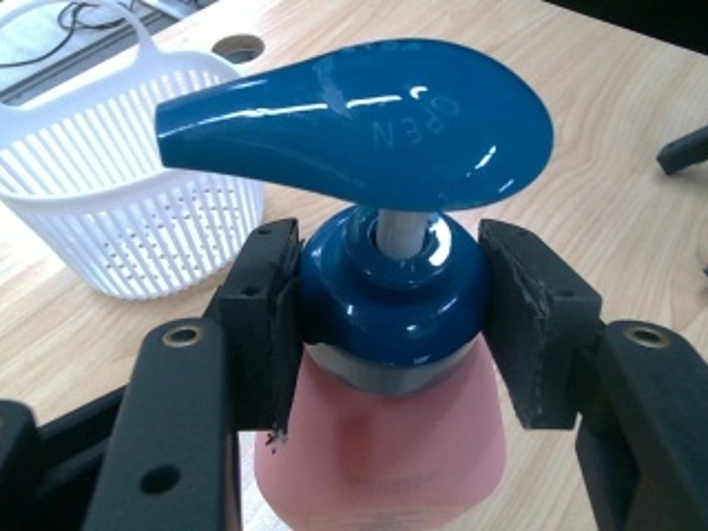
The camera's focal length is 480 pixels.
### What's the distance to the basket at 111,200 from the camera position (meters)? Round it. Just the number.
0.22

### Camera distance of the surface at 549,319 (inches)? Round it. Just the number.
3

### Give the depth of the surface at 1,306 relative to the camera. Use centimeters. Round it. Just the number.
29

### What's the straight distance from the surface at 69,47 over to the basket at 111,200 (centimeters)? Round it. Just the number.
171

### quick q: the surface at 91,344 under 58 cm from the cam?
yes

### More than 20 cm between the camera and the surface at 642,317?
yes

